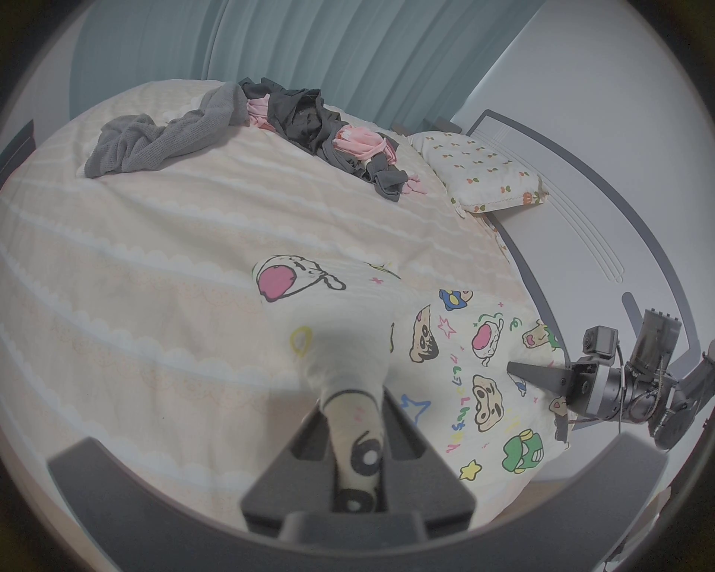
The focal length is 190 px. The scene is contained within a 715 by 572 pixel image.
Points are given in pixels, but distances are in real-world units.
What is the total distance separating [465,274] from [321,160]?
1.191 ft

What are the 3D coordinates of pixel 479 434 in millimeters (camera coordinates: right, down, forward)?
(90, 108, 103)

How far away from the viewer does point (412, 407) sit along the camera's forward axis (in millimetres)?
97

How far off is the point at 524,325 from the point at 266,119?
0.595m

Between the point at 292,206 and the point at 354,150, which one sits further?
the point at 354,150

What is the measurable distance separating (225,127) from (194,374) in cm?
40.9

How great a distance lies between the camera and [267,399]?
119mm

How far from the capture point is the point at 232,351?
0.129 meters

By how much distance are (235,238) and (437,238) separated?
1.109ft

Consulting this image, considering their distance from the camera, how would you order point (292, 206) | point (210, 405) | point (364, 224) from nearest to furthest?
point (210, 405) < point (292, 206) < point (364, 224)

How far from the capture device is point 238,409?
106 millimetres

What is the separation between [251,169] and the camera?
0.245 m

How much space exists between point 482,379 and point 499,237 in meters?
0.750

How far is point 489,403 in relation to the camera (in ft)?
0.387

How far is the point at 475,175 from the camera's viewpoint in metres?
0.559

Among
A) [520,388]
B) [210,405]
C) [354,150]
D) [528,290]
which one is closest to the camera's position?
[210,405]

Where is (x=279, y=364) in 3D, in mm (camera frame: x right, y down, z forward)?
(-60, 61, 139)

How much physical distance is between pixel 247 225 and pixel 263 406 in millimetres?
178

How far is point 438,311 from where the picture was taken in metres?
0.179

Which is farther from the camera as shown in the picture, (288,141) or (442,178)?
(442,178)

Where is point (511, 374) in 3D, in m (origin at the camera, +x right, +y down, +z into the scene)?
(0.154, 0.088, 0.148)

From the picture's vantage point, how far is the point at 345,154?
1.102ft

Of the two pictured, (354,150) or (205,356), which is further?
(354,150)
